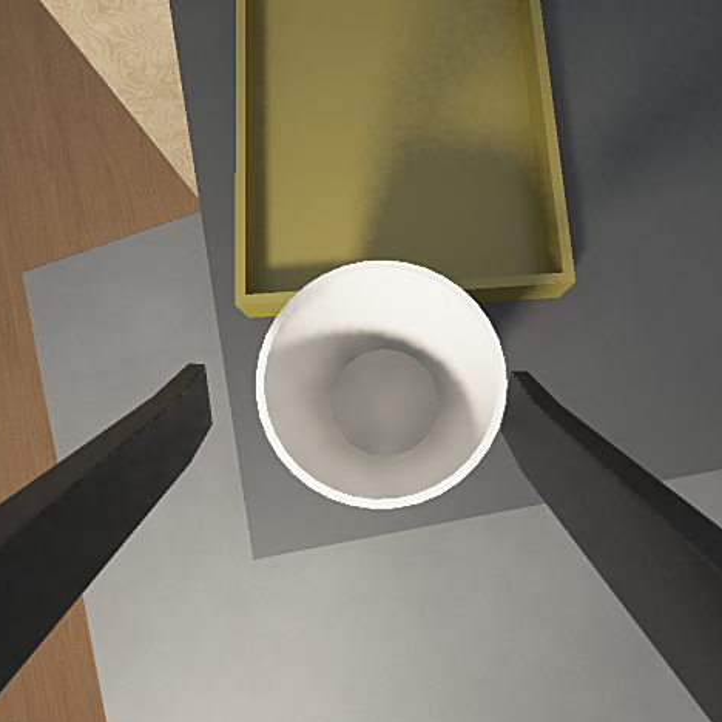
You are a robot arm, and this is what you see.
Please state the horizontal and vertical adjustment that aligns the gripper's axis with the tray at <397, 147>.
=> right 2 centimeters / up 7 centimeters
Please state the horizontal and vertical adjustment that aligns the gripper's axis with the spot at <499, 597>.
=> right 7 centimeters / down 14 centimeters
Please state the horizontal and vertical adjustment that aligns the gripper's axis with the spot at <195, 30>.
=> left 11 centimeters / up 14 centimeters
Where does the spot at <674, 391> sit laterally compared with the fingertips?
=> right 17 centimeters
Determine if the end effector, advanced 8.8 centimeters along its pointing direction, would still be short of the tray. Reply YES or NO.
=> YES
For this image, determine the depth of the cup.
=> 25 centimeters
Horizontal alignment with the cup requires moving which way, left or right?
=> right
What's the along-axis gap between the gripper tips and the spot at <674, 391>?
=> 10 centimeters
